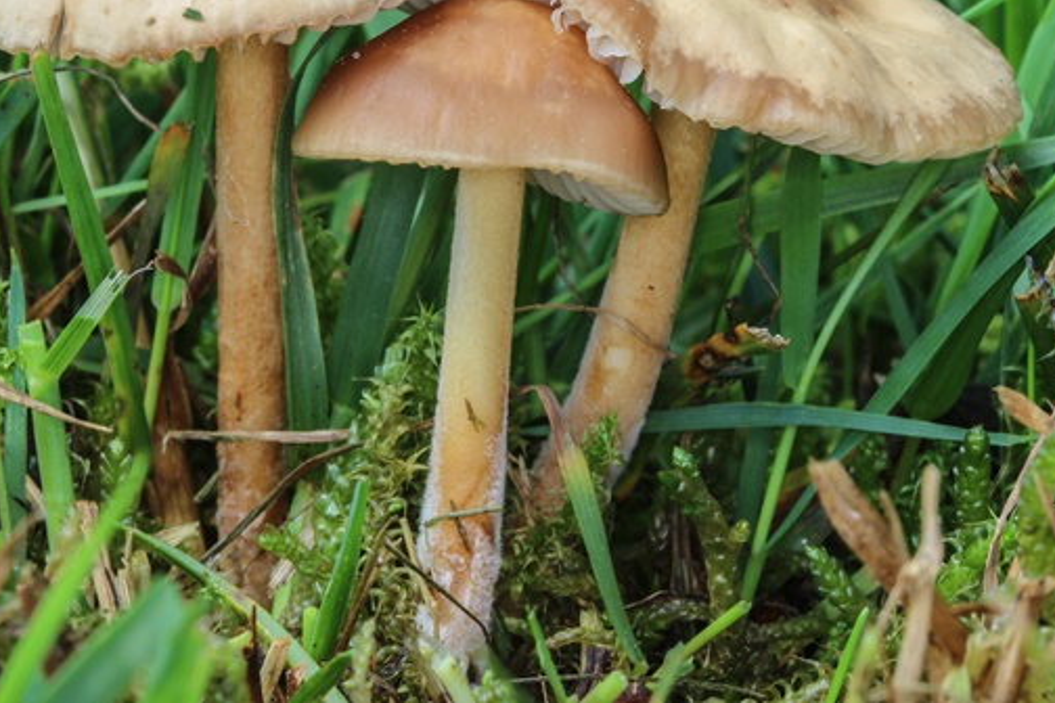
the surface at (233, 373) camera distance (cm):
16.1
spatial distance the mushroom stem @ (250, 293) to the mushroom cluster @ (480, 63) (cm):
3.1
depth reading for the mushroom stem @ (250, 293) (cm):
15.9
the mushroom cluster @ (480, 63) depth value (cm):
14.1
